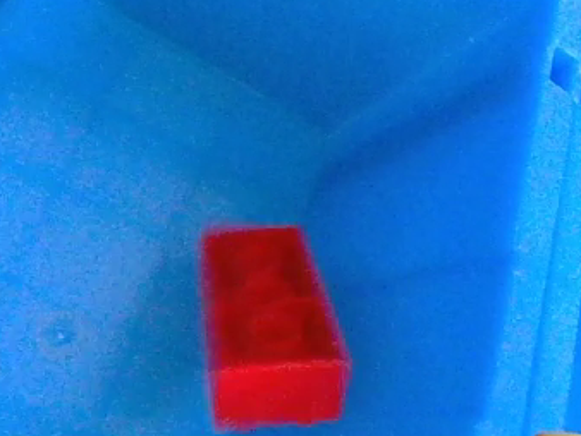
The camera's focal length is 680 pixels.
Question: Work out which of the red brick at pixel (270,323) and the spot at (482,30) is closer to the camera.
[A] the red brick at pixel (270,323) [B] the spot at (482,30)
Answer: [A]

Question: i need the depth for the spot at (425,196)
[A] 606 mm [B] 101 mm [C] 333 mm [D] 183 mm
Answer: [D]

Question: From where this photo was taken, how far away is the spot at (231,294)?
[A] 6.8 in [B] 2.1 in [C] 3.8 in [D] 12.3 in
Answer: [A]

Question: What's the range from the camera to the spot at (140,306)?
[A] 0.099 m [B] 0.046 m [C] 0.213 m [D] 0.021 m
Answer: [C]

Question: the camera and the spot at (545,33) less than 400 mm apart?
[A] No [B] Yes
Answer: [B]

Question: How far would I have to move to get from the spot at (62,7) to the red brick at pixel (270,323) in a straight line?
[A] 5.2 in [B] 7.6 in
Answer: [A]

